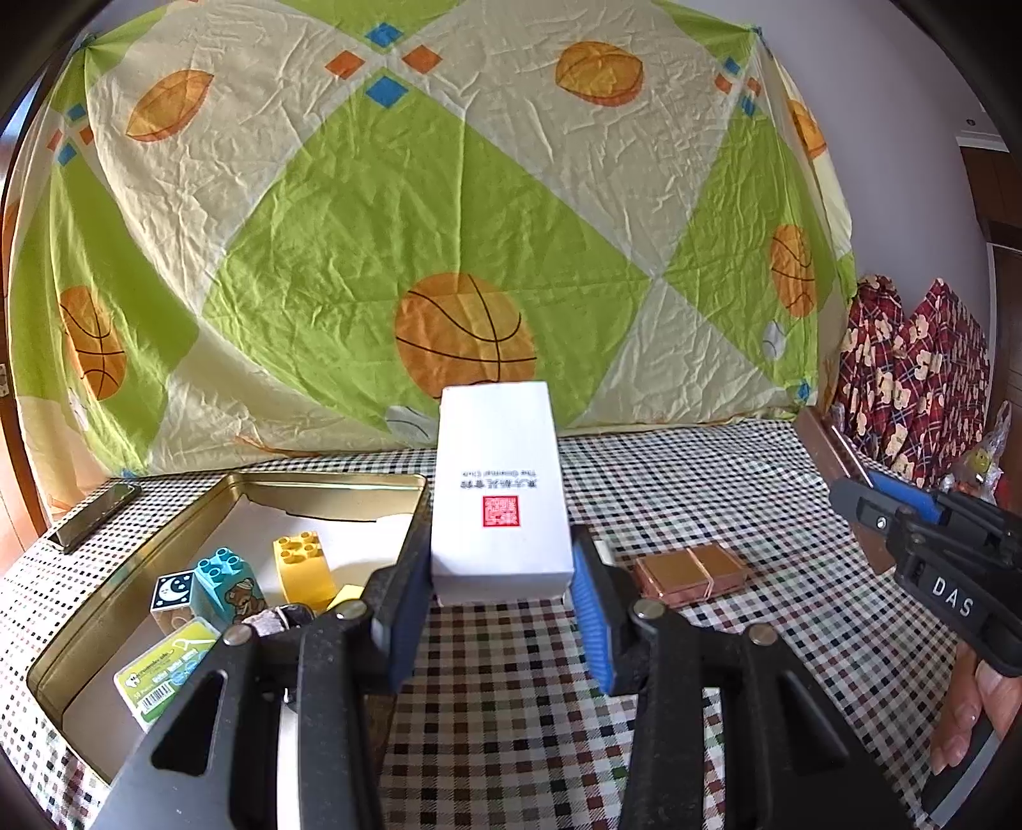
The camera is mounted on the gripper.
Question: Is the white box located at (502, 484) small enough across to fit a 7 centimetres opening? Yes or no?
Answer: Yes.

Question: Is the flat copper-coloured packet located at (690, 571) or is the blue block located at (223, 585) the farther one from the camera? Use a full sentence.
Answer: Of the flat copper-coloured packet located at (690, 571) and the blue block located at (223, 585), the one sitting further away is the flat copper-coloured packet.

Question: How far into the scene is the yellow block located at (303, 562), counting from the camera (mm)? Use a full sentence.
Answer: The yellow block located at (303, 562) sits 203 millimetres from the camera.

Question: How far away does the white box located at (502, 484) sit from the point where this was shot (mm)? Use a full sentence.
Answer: The distance between the lens and the white box located at (502, 484) is 119 millimetres.

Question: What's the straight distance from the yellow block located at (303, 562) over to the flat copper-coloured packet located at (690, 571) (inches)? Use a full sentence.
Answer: The distance of the yellow block located at (303, 562) from the flat copper-coloured packet located at (690, 571) is about 9.6 inches.

